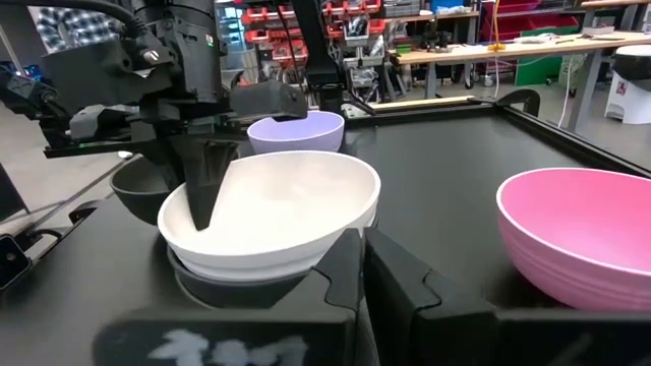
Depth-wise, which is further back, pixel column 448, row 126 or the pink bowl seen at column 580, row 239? Pixel column 448, row 126.
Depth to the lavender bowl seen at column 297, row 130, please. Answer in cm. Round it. Looks like 57 cm.
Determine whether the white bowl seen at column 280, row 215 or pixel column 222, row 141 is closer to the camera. Pixel column 222, row 141, I think.
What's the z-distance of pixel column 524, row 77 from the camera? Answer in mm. Roughly 3673 mm.
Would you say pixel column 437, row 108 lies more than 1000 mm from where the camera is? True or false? False
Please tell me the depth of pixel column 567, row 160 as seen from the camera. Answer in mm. Roughly 481 mm.
